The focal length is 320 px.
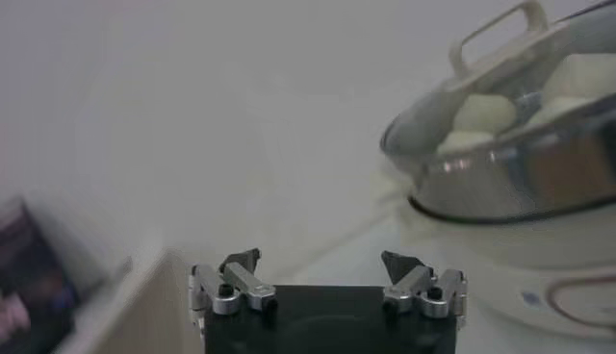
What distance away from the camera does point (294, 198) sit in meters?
0.66

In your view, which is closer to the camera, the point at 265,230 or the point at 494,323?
the point at 494,323

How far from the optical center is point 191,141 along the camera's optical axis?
2.073 feet

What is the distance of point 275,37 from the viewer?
22.55 inches

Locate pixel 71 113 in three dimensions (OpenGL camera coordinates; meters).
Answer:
(-0.469, 0.129, -0.617)

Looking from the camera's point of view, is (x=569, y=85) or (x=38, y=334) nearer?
(x=569, y=85)

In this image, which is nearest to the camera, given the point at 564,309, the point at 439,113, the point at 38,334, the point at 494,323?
the point at 564,309

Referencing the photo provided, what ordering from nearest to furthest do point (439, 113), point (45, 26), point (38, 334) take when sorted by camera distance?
point (439, 113)
point (38, 334)
point (45, 26)

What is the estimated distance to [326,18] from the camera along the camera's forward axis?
0.56 m

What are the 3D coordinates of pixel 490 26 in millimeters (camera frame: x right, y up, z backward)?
(328, 275, -568)

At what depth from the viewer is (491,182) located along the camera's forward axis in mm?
244

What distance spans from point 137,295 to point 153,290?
0.128 feet

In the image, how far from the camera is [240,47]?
584 millimetres

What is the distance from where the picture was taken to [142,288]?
0.71 m

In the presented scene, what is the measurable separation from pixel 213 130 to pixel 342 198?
29.5cm

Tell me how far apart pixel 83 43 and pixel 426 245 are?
71.8cm

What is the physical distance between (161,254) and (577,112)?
0.71m

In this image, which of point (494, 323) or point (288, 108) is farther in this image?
point (288, 108)

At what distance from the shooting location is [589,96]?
12.02 inches

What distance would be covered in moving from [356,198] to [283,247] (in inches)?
7.54

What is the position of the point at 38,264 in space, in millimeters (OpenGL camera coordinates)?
(-559, -177, -648)

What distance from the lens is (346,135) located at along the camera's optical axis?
629 mm

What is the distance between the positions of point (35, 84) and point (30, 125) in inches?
3.29
